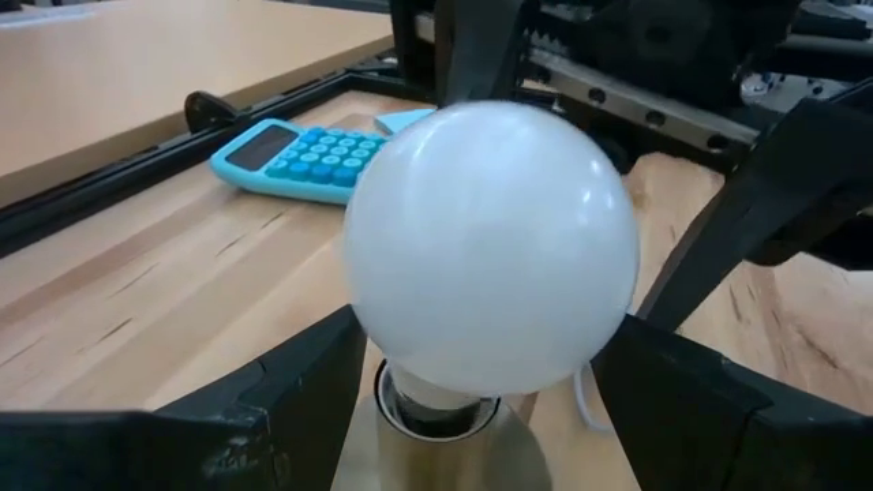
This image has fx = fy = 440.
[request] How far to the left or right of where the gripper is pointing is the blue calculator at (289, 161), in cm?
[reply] left 14.0 centimeters
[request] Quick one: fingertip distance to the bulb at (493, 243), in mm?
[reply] 43 millimeters
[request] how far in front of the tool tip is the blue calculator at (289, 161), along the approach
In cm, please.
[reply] 28.3 centimeters
